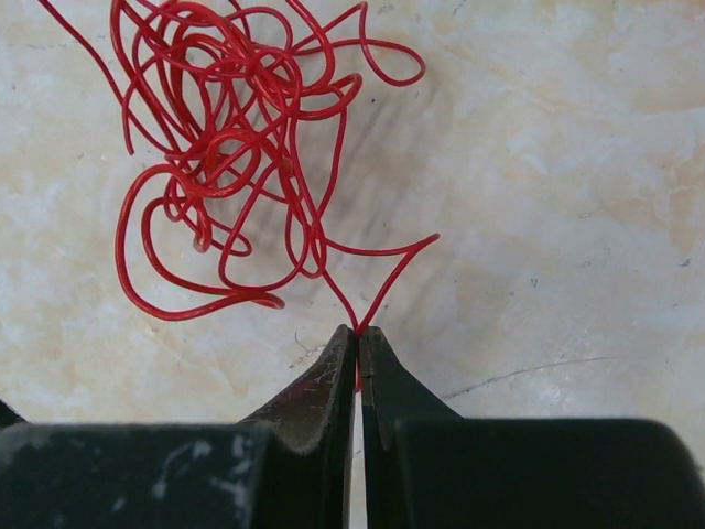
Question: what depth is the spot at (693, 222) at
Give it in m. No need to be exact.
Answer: 0.16 metres.

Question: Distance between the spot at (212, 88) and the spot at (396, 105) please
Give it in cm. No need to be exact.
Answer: 7 centimetres.

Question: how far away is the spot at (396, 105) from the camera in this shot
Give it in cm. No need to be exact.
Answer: 18 centimetres.

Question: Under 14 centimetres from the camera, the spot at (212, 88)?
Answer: No.

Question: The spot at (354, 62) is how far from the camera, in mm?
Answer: 185 millimetres.

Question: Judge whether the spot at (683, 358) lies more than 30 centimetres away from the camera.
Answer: No.

